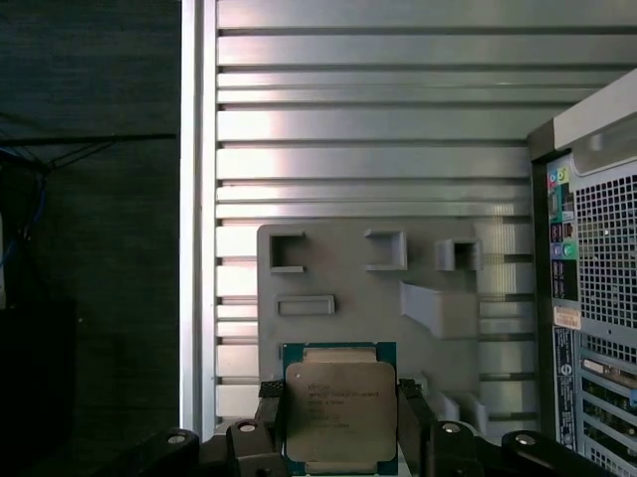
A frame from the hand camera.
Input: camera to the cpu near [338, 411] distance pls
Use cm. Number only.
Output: 15.0
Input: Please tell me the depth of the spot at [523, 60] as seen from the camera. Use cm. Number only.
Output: 40.9
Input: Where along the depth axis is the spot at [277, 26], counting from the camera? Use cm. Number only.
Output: 41.1
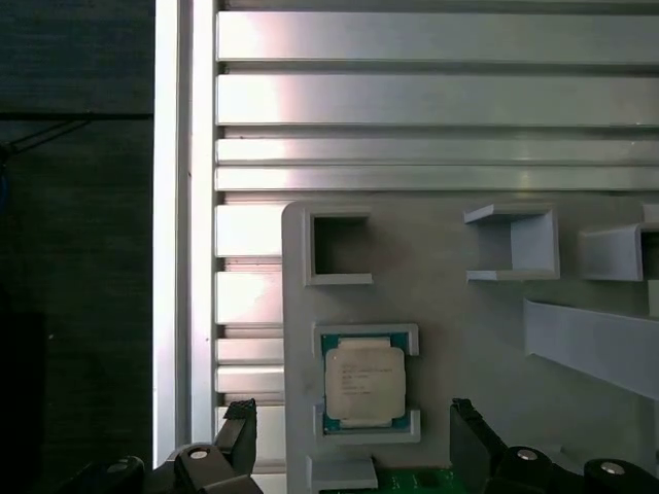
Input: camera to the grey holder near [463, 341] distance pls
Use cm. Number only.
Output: 23.8
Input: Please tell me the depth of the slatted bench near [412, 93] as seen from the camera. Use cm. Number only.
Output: 24.9
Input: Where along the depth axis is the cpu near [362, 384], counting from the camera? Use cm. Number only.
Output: 22.1
